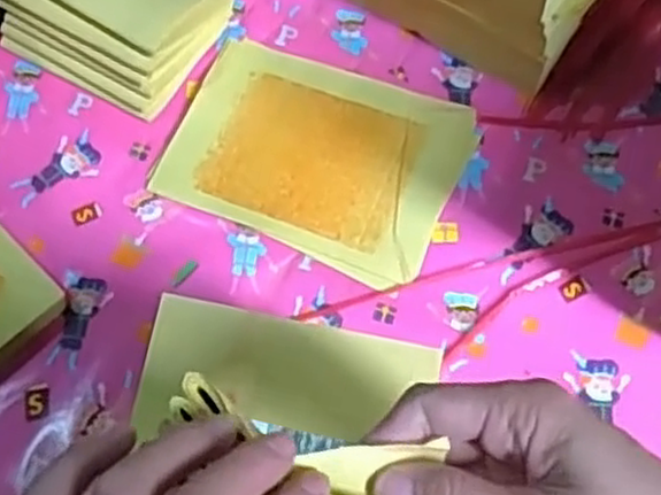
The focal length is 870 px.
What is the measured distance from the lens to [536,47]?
682 millimetres

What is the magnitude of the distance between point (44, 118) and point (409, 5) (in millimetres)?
328

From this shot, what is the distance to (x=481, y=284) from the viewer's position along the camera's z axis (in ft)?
2.225

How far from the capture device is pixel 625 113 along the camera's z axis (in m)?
0.735

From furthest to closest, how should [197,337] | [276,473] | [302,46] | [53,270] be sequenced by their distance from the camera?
[302,46]
[53,270]
[197,337]
[276,473]

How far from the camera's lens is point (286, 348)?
488mm

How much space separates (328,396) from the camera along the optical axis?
1.567ft

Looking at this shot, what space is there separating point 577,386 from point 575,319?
53 mm

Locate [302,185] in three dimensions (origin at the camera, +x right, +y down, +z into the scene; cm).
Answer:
(-2.3, -5.1, 70.8)

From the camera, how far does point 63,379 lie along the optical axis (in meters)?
0.646

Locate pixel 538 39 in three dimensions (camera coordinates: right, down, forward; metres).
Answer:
(0.161, -0.161, 0.674)

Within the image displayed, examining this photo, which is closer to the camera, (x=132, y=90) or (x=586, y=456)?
(x=586, y=456)

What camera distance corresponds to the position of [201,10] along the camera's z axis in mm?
718

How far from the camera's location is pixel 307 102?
73.7cm

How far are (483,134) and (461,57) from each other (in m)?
0.078

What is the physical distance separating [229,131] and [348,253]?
14.7cm

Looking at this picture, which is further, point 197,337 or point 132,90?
point 132,90

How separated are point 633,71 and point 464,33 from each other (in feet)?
0.488

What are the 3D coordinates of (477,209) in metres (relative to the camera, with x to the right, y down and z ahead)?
(0.119, -0.031, 0.705)

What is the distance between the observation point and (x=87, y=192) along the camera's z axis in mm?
711

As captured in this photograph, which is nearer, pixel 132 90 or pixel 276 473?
pixel 276 473

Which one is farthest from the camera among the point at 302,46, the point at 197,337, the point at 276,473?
the point at 302,46

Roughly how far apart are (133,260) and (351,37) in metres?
0.276
